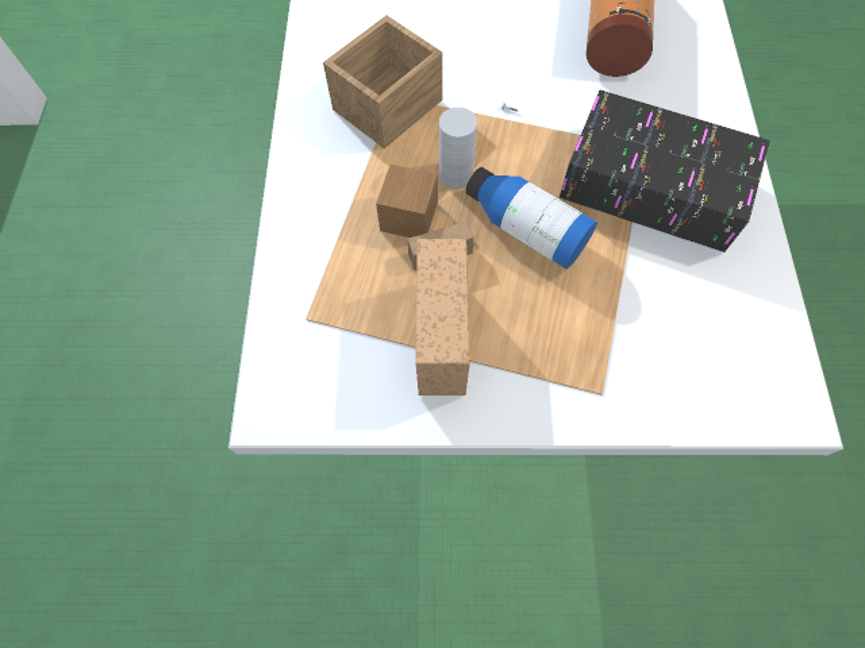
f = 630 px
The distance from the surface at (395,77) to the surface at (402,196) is 192 millimetres.
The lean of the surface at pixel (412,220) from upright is 0°.
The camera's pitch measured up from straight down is 24°.
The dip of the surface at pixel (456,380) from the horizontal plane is 90°.
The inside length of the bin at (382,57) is 77 millimetres.
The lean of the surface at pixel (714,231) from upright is 0°.
